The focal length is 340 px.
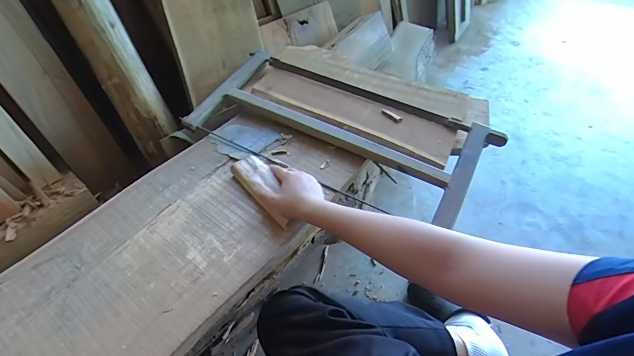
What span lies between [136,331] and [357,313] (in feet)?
1.14

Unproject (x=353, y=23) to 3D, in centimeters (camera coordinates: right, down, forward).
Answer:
(11.9, -49.9, 108.5)

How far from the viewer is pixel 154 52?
2.856ft

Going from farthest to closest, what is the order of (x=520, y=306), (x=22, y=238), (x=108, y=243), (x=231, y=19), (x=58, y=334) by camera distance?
(x=231, y=19)
(x=22, y=238)
(x=108, y=243)
(x=58, y=334)
(x=520, y=306)

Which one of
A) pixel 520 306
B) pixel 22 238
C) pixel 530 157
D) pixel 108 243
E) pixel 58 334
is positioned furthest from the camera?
pixel 530 157

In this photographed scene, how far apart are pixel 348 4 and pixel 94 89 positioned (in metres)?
0.78

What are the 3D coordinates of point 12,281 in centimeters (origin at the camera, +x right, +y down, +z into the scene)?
(-45.9, 15.5, 50.6)

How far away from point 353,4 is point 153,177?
0.84 m

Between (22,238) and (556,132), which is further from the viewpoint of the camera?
(556,132)

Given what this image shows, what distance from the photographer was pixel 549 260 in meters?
0.32

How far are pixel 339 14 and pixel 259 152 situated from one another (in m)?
0.65

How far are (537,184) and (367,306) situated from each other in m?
0.79

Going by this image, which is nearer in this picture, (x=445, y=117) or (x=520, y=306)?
(x=520, y=306)

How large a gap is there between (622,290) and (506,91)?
1403 mm

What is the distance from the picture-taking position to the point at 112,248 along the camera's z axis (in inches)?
21.63

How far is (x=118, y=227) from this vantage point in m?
0.58

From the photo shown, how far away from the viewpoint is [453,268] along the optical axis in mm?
368

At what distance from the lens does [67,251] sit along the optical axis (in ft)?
1.78

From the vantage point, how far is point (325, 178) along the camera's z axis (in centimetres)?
67.4

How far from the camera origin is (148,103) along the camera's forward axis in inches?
30.53

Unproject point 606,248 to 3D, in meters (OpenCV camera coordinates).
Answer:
(0.784, 0.190, 0.910)

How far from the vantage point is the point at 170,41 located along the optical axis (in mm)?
803

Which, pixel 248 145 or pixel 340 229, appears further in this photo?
pixel 248 145
